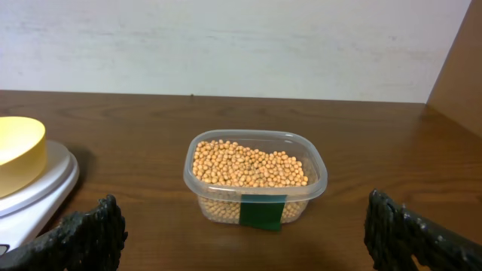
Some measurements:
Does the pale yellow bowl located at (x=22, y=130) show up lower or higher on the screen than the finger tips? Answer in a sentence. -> In the photo, the pale yellow bowl located at (x=22, y=130) appears higher than the finger tips.
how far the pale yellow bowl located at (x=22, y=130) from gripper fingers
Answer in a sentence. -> Measured at the fingertips, my distance to the pale yellow bowl located at (x=22, y=130) is 0.343m.
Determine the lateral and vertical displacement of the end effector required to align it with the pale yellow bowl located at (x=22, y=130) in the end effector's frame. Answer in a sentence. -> To center the pale yellow bowl located at (x=22, y=130) on the tool axis, the gripper moves 0.271m to the left and 0.050m down.
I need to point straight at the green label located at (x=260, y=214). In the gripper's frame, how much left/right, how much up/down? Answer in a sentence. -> In the end effector's frame, pointing the fingers straight at the green label located at (x=260, y=214) calls for a shift of 0.023m to the right and 0.121m down.
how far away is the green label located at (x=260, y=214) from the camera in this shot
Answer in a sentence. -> The camera depth at the green label located at (x=260, y=214) is 0.268m.
